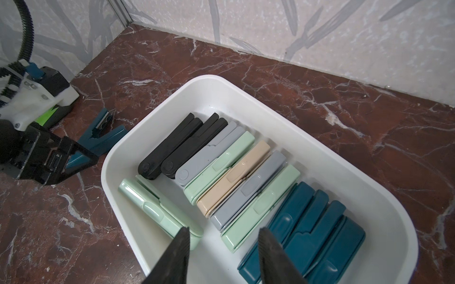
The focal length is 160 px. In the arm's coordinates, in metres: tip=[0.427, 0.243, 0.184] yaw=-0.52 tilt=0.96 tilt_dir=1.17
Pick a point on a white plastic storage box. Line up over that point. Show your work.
White plastic storage box: at (214, 84)
Where the gripper would land: (239, 234)
Error right in the picture: about -0.035 m
Error up in the picture: about 0.232 m
Picture right, in the arm's axes = (cos(yaw), sin(yaw)) = (cos(-0.52), sin(-0.52)) = (0.868, -0.497)
Picture up, in the arm's axes = (-sin(yaw), cos(yaw)) = (0.497, 0.868)
Move = error right * picture right + error up * picture up = -0.035 * (0.868, -0.497) + 0.232 * (0.497, 0.868) = (0.085, 0.219) m
Goal = tip + move = (0.427, 0.243) + (0.085, 0.219) = (0.512, 0.462) m
Length of the move = sqrt(0.085^2 + 0.219^2) = 0.235 m
Lined up already (within 0.02 m)? 0.235 >= 0.02, so no
